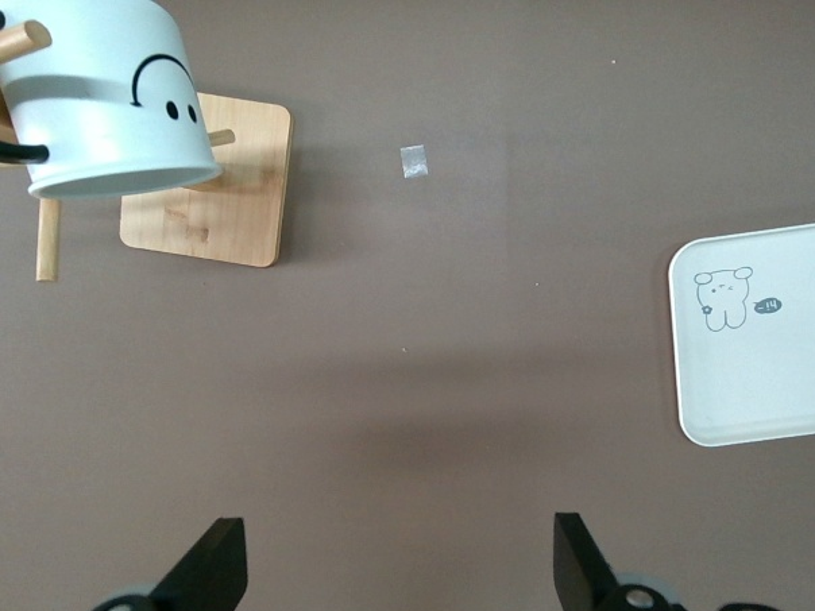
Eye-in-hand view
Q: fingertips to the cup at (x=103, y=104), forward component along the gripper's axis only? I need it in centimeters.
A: 9.9 centimeters
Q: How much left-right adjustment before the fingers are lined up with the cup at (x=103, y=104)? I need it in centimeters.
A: 15.0 centimeters left
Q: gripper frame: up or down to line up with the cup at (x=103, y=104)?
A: up
